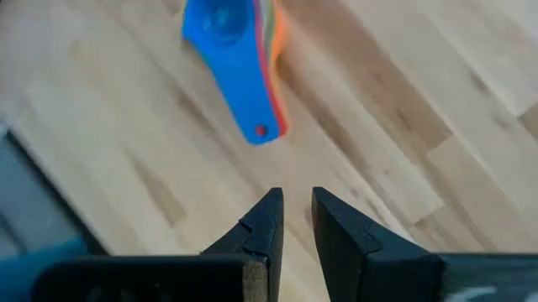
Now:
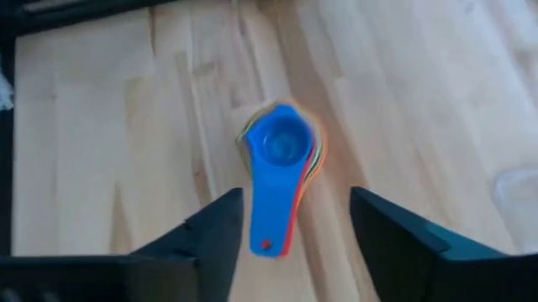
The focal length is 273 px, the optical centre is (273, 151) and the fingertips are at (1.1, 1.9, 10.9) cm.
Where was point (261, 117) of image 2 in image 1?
[187, 3]
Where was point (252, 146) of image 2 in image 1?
[192, 37]
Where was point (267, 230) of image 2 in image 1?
[254, 116]
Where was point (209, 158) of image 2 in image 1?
[182, 79]
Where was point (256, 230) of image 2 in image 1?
[244, 120]
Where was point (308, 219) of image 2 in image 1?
[300, 81]
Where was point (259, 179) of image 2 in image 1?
[216, 66]
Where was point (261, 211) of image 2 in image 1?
[237, 101]
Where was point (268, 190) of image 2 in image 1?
[232, 72]
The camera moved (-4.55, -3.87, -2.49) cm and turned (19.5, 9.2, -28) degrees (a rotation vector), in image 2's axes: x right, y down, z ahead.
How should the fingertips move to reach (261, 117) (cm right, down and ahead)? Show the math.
Match in image 1: (187, 3)
Lens distortion: small
With the camera's turn undone = (187, 3) rotated by (-19.5, -9.2, 28) degrees = (206, 72)
Disparity in x = 206 - 261 = -55 px
Pixels from centre = 206 - 273 = -67 px
Depth = (focal length * move right - pixels from centre * move ahead) / disparity = (273 * (-4.55) - (-67) * (-2.49)) / (-55) = (-1242.15 - 166.83) / (-55) = -1408.98 / (-55) = 25.6 cm
Right of the camera = (x - centre x) * depth / focal length = (261 - 273) * 25.6 / 273 = -1.1 cm
Down from the camera = (y - centre y) * depth / focal length = (117 - 151) * 25.6 / 273 = -3.2 cm
From the fingertips = (right, down, depth) - fingertips = (-1.1, -3.2, 25.6) - (1.1, 1.9, 10.9) = (-2.2, -5.1, 14.7) cm
Between the fingers? no
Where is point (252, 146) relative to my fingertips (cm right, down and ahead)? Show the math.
Match in image 1: (192, 37)
Lens distortion: small
With the camera's turn undone = (192, 37) rotated by (-19.5, -9.2, 28) degrees = (193, 97)
Disparity in x = 193 - 252 = -59 px
Pixels from centre = 193 - 273 = -80 px
Depth = (focal length * move right - pixels from centre * move ahead) / disparity = (273 * (-4.55) - (-80) * (-2.49)) / (-59) = (-1242.15 - 199.2) / (-59) = -1441.35 / (-59) = 24.4 cm
Right of the camera = (x - centre x) * depth / focal length = (252 - 273) * 24.4 / 273 = -1.9 cm
Down from the camera = (y - centre y) * depth / focal length = (146 - 151) * 24.4 / 273 = -0.4 cm
From the fingertips = (right, down, depth) - fingertips = (-1.9, -0.4, 24.4) - (1.1, 1.9, 10.9) = (-3.0, -2.3, 13.5) cm
Between the fingers? no
